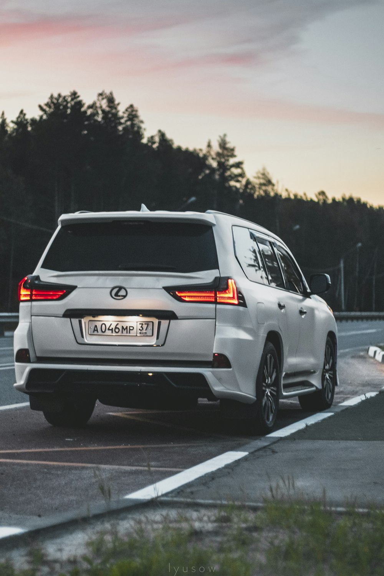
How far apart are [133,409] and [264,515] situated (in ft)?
19.5

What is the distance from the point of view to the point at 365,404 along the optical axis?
10.2m

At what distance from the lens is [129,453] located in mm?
6727

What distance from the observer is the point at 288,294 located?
8.74 metres

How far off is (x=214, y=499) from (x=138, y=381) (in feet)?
7.47

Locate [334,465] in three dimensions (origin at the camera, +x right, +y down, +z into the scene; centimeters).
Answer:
(94, 118, 599)

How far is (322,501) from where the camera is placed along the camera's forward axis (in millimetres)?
4688

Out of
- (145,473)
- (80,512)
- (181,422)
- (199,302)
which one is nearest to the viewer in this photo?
(80,512)

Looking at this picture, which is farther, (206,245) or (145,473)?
(206,245)

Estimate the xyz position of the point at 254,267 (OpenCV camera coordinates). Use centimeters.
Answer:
(54, -18, 788)

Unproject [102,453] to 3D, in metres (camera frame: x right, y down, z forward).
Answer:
(-0.67, 1.23, 6.75)

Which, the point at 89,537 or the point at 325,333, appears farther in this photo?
the point at 325,333

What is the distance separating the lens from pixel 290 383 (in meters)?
8.65

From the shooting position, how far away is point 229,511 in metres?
4.36

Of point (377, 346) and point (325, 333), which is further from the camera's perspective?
point (377, 346)

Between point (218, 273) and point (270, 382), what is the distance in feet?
4.28

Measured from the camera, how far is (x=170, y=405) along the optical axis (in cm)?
740

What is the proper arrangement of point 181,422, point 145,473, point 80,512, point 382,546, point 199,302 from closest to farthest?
point 382,546 → point 80,512 → point 145,473 → point 199,302 → point 181,422

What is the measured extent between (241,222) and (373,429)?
2168mm

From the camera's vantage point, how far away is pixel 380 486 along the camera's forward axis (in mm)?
5246

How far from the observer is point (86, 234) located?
753 centimetres

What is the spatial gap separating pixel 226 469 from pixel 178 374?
123 cm

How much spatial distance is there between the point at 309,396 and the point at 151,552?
6.38 metres
